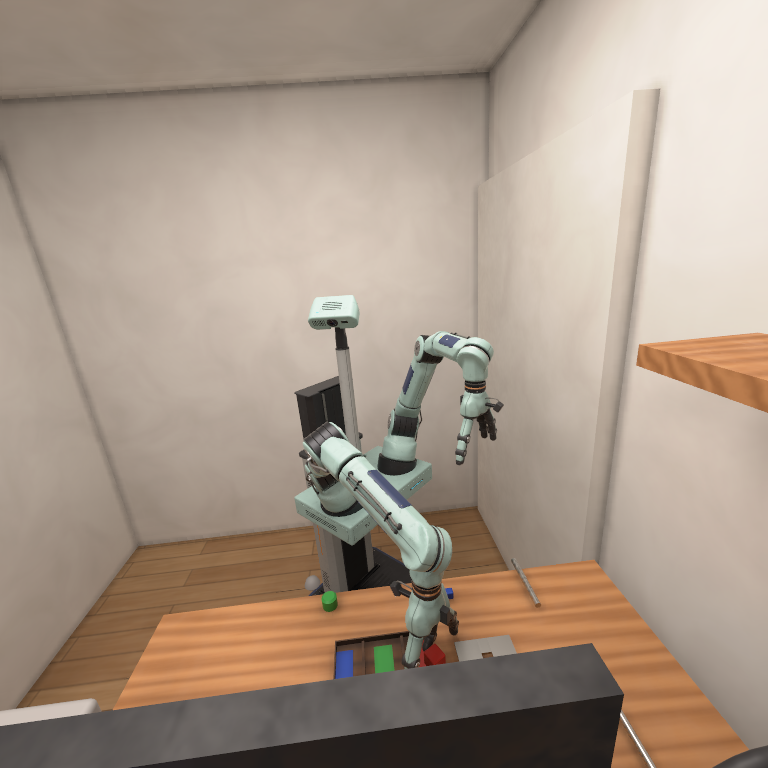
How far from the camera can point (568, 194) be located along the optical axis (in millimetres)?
1230

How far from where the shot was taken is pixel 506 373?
1.92 metres

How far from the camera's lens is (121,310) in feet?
7.01

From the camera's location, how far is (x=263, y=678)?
0.82 meters

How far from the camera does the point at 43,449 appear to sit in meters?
1.94

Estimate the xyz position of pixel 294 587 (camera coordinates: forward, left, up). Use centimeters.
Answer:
(217.9, 52.4, -119.1)

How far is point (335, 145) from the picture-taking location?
1.97 metres

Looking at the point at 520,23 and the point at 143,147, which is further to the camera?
the point at 143,147

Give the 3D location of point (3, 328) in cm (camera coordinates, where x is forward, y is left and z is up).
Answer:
(179.0, 182.9, 26.7)

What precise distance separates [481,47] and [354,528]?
7.012 feet

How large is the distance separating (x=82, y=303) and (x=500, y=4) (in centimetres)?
246.0

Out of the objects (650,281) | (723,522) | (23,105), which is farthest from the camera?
(23,105)

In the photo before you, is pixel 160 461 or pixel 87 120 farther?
pixel 160 461

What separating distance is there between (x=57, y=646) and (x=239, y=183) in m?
2.58

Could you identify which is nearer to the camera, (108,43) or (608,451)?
(608,451)

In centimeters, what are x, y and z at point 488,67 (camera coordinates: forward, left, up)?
(187.7, -52.7, 159.6)

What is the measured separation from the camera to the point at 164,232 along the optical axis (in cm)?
203.0

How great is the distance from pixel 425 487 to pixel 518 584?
5.495 ft

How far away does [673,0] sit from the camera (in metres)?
0.86

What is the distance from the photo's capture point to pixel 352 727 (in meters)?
0.28

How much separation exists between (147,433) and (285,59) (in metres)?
2.18

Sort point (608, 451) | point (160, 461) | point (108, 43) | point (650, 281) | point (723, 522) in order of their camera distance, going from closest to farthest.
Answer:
point (723, 522)
point (650, 281)
point (608, 451)
point (108, 43)
point (160, 461)

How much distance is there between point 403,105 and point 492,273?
986 millimetres
